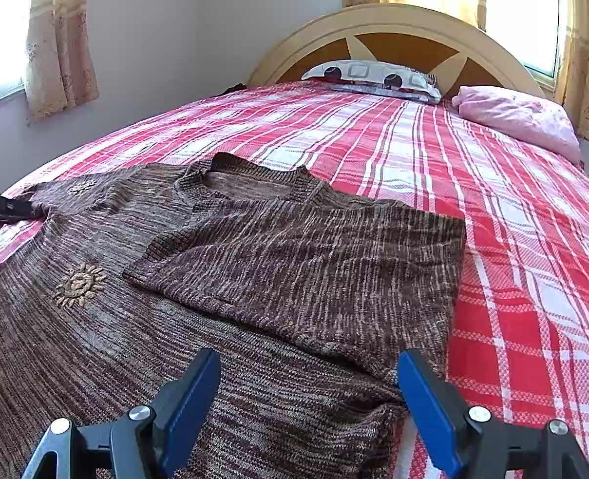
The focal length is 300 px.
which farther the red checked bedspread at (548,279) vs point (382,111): Point (382,111).
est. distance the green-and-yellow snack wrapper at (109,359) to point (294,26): Not found.
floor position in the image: Not found.
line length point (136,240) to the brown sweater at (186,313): 110 mm.
